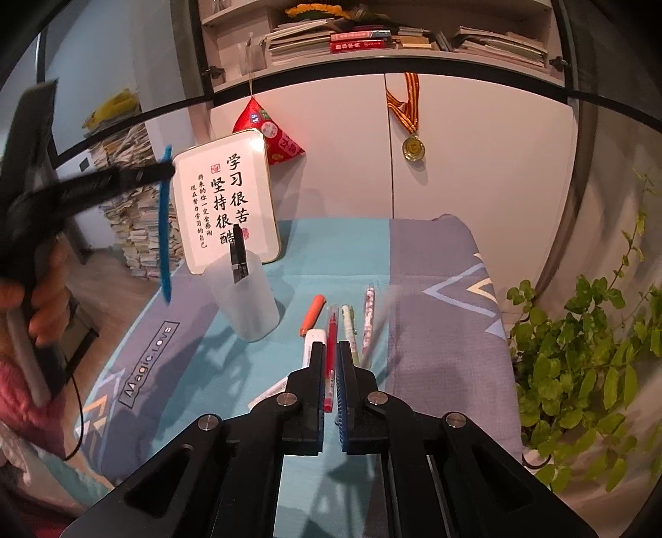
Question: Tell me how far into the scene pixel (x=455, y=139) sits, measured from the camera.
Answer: I'd estimate 49.5 cm.

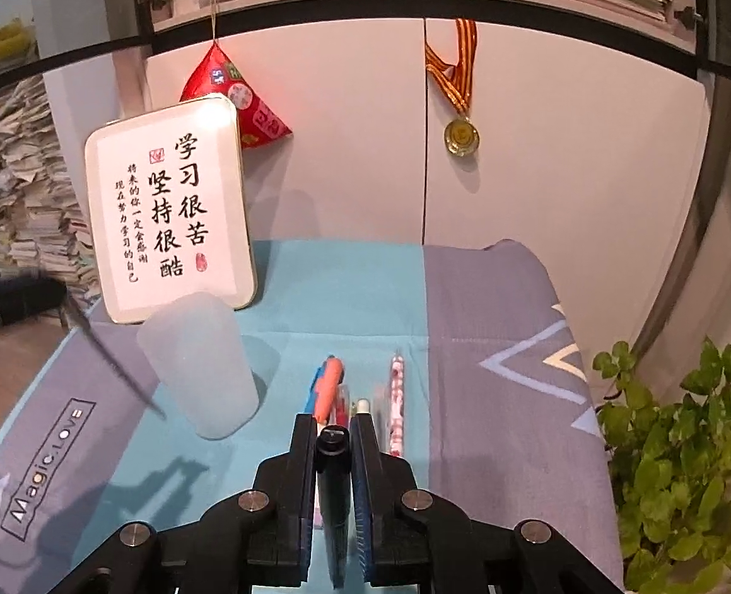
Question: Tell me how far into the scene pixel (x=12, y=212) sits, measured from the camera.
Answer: I'd estimate 91.4 cm.

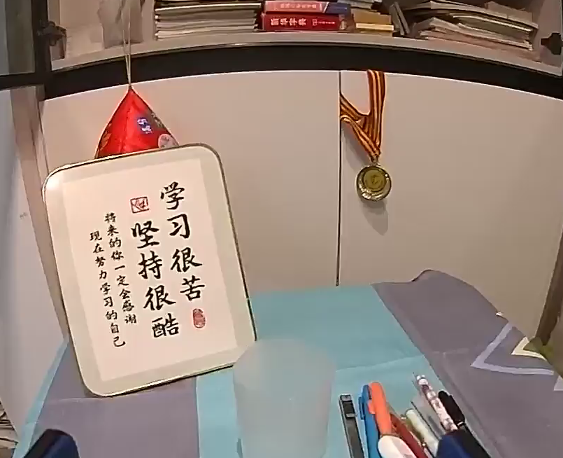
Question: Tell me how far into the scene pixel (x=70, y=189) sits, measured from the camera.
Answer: I'd estimate 40.2 cm.

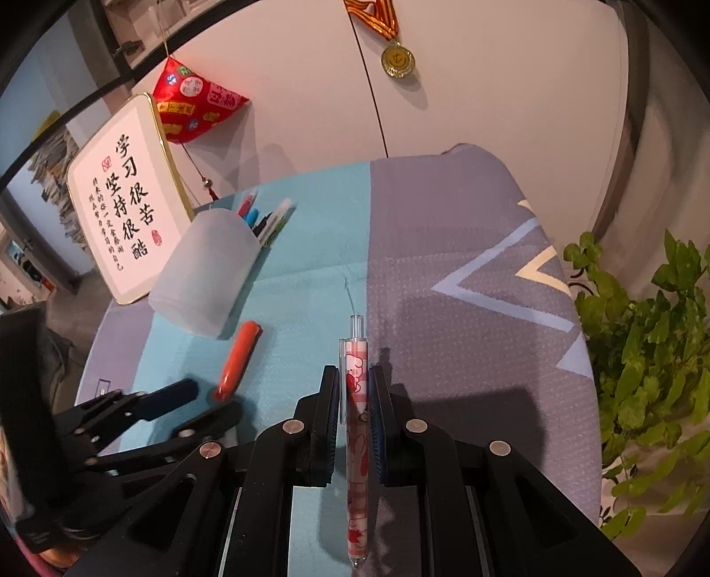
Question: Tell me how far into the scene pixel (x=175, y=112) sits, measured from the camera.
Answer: I'd estimate 30.5 cm.

